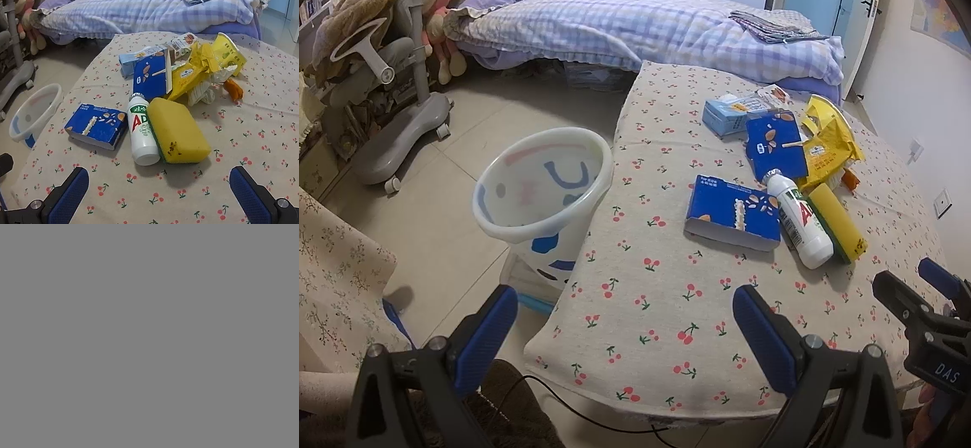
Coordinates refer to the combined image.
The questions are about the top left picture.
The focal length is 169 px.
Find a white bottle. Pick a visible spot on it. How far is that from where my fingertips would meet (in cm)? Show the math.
Where the fingertips would meet: pixel (161, 166), depth ≈ 12.9 cm
White bottle: pixel (140, 129), depth ≈ 21.1 cm
Ahead = object depth - fingertip depth = 21.1 - 12.9 = 8.2 cm
Right of the fingertips ≈ -2.6 cm
Down from the fingertips ≈ -2.5 cm
Total distance = √(ahead² + right² + down²) = √(8.2² + (-2.6)² + (-2.5)²) = 9.0 cm
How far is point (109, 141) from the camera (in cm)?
21.6
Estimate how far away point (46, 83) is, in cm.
94.8
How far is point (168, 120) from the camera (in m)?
0.196
